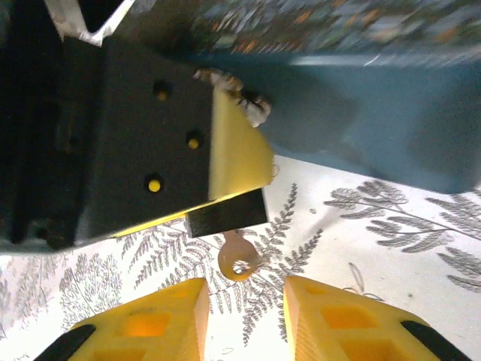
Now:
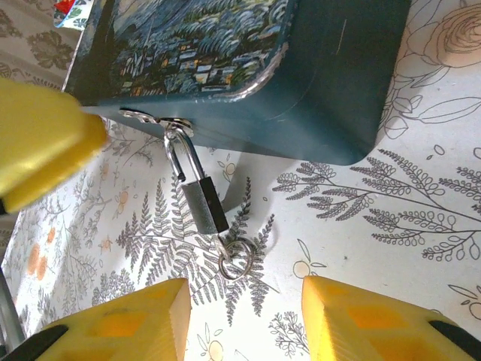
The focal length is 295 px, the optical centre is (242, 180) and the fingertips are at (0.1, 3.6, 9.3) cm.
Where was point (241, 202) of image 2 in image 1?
[281, 209]
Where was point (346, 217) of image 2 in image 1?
[416, 251]
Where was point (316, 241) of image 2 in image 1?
[374, 270]
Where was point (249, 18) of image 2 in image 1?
out of view
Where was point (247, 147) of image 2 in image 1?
[305, 151]
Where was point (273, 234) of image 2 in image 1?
[318, 251]
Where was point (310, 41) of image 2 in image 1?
out of view
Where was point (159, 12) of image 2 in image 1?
out of view
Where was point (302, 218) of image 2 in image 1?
[358, 241]
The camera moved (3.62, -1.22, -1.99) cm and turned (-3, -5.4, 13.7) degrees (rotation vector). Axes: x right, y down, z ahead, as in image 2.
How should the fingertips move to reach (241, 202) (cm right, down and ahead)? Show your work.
Same point in image 1: (281, 209)
Lens distortion: small
Corrected for the turn = (281, 209) rotated by (3, 5.4, -13.7) degrees = (313, 180)
Disparity in x = 313 - 241 = 72 px
Pixels from centre = 313 - 242 = 71 px
Depth = (focal length · move right - pixels from centre · move ahead) / disparity = (295 · 3.62 - 71 · (-1.99)) / 72 = (1067.9 - (-141.29)) / 72 = 1209.19 / 72 = 16.8 cm
Right of the camera = (x - centre x) · depth / focal length = (241 - 242) · 16.8 / 295 = -0.1 cm
Down from the camera = (y - centre y) · depth / focal length = (202 - 180) · 16.8 / 295 = 1.3 cm
Offset = (right, down, depth) - fingertips = (-0.1, 1.3, 16.8) - (0.1, 3.6, 9.3) = (-0.2, -2.3, 7.5) cm
Between the fingers? no
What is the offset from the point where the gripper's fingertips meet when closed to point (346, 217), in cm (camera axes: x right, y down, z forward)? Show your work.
Same point in image 1: (416, 251)
Lens distortion: small
Corrected for the turn = (416, 251) rotated by (3, 5.4, -13.7) degrees = (465, 190)
Disparity in x = 465 - 346 = 119 px
Pixels from centre = 465 - 242 = 223 px
Depth = (focal length · move right - pixels from centre · move ahead) / disparity = (295 · 3.62 - 223 · (-1.99)) / 119 = (1067.9 - (-443.77)) / 119 = 1511.67 / 119 = 12.7 cm
Right of the camera = (x - centre x) · depth / focal length = (346 - 242) · 12.7 / 295 = 4.5 cm
Down from the camera = (y - centre y) · depth / focal length = (217 - 180) · 12.7 / 295 = 1.6 cm
Offset = (right, down, depth) - fingertips = (4.5, 1.6, 12.7) - (0.1, 3.6, 9.3) = (4.4, -2.0, 3.4) cm
Between the fingers? no
